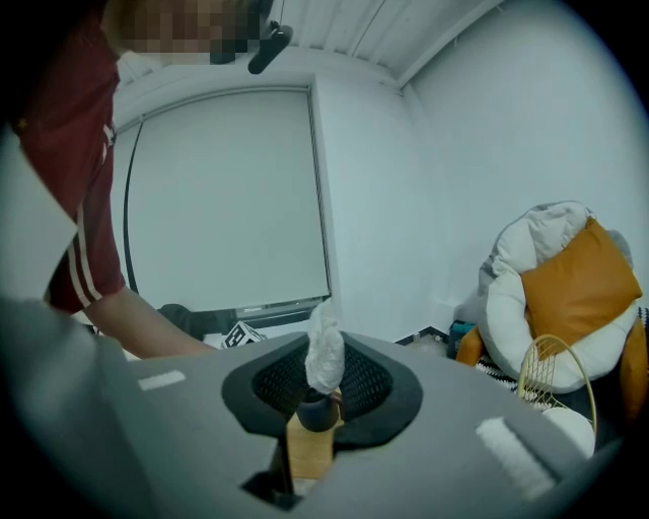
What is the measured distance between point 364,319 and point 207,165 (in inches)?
65.51

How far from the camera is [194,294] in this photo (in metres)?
0.92

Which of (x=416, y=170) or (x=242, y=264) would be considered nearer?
(x=242, y=264)

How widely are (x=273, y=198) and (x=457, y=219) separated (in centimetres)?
146.4

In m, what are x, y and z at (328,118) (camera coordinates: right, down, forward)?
(0.008, -1.035, 0.904)

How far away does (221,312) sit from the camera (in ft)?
3.38

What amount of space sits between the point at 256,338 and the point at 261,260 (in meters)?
0.86

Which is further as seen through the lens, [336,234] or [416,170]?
[416,170]

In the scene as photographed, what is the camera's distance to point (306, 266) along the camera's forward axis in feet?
3.71

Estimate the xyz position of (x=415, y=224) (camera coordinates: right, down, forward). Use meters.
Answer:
(0.727, -0.271, 1.147)

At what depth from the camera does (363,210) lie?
1017 mm

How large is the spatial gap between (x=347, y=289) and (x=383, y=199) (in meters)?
0.71

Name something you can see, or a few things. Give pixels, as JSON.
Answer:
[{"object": "white tea bag", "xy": [327, 351]}, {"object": "teapot", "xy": [315, 411]}]

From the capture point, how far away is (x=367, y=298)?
1.07 m

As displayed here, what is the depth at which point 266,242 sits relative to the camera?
3.416ft

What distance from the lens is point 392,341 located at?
1.17 m

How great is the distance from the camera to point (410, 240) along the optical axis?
44.86 inches
